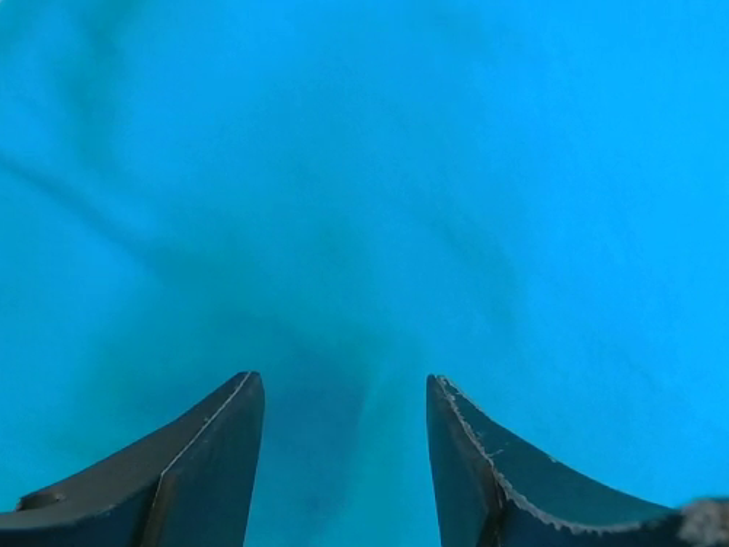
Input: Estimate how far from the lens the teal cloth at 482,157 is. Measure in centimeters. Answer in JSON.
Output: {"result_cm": 18.9}
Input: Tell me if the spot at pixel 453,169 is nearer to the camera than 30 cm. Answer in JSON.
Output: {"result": true}
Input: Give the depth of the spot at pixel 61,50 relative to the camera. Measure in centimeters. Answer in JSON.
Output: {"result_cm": 16.3}
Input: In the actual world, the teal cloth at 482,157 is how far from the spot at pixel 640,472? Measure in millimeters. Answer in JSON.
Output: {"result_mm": 131}
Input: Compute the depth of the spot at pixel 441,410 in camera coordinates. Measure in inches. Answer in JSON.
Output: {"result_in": 4.7}
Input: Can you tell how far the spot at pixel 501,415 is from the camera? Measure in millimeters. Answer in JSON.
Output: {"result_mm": 195}
